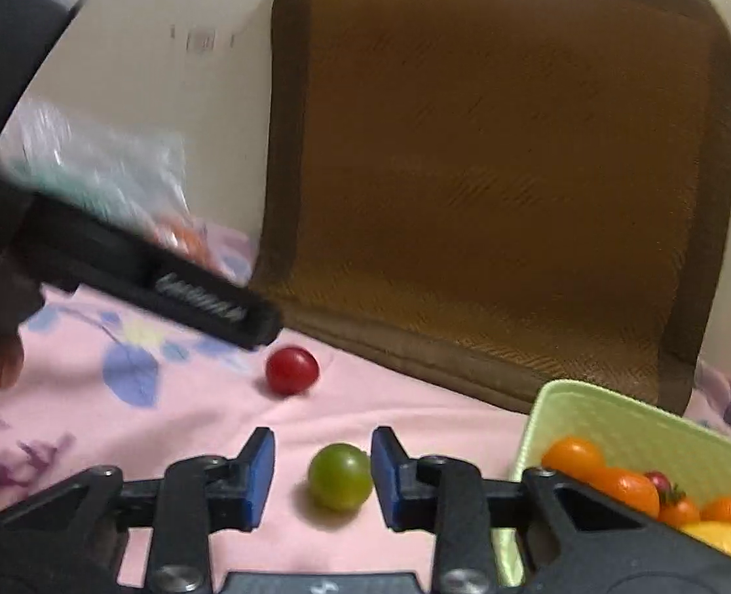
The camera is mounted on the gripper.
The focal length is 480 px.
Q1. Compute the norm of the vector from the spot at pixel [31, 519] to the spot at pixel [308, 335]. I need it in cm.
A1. 29.4 cm

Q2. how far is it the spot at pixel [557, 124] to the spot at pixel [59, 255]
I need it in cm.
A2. 33.5 cm

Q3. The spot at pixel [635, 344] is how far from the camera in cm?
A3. 34.7 cm

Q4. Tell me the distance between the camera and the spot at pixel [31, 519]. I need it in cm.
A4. 6.2 cm

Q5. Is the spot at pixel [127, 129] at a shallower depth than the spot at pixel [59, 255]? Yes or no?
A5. no

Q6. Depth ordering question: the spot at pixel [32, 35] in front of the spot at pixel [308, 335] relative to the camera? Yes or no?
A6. yes

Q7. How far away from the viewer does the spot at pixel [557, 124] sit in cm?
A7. 32.8 cm

